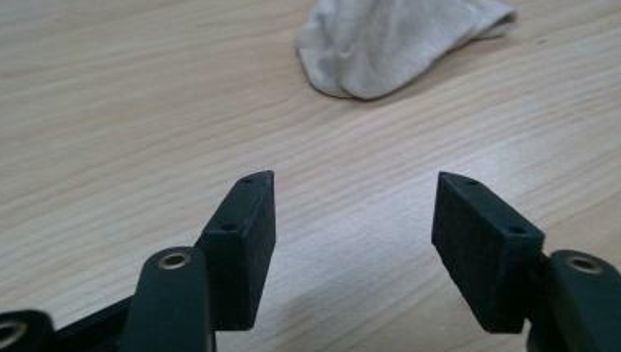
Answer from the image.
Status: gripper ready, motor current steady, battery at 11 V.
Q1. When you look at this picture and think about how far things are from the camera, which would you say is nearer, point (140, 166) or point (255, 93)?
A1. Between point (255, 93) and point (140, 166), the nearer to the camera turns out to be point (140, 166).

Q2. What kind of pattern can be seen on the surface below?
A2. It has a pale wood-grain pattern of fine streaks.

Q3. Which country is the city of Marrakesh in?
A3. Marrakesh is in Morocco.

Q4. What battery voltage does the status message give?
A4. The status message gives a battery voltage of 11 V.

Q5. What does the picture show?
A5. It shows two black gripper jaws held apart over a pale wood-look surface, with a piece of crumpled greyish-beige fabric near the top edge.

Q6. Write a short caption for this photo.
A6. An open black gripper faces a crumpled beige-grey cloth on a light wooden-looking surface.

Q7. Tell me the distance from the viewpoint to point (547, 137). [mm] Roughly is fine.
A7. The distance between the camera and point (547, 137) comes out to 165 millimetres.

